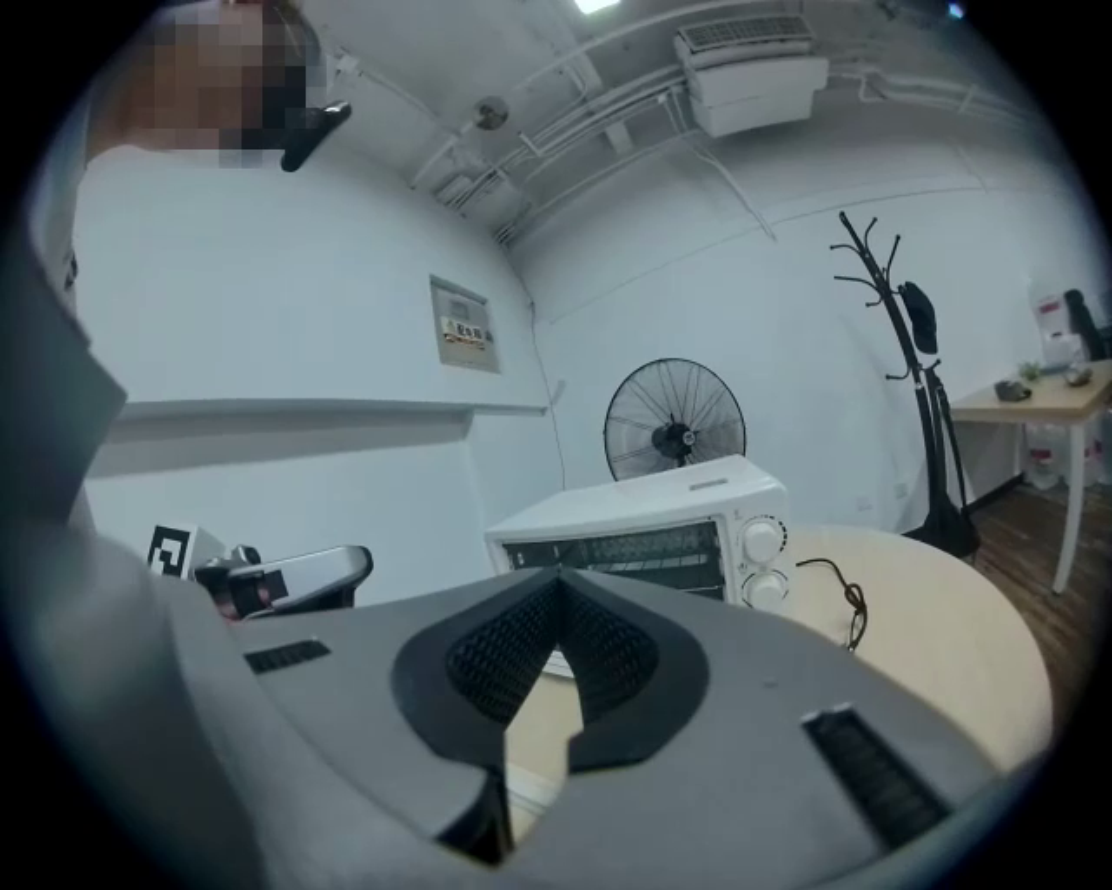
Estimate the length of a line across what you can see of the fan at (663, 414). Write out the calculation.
Physical size ≈ 62.9 cm
Opposite edges: (606, 427), (735, 400)
Size in the image = √((735 − 606)² + (427 − 400)²) = 132 px
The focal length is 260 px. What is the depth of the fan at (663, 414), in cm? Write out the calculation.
Distance = focal length × physical size ÷ size in the image = 260 × 62.9 ÷ 132 = 123.9 cm
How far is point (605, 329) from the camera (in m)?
1.69
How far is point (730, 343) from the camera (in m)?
1.30
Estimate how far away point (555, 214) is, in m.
1.78
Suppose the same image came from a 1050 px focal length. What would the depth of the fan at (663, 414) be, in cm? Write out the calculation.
Distance = focal length × physical size ÷ size in the image = 1050 × 62.9 ÷ 132 = 500.3 cm
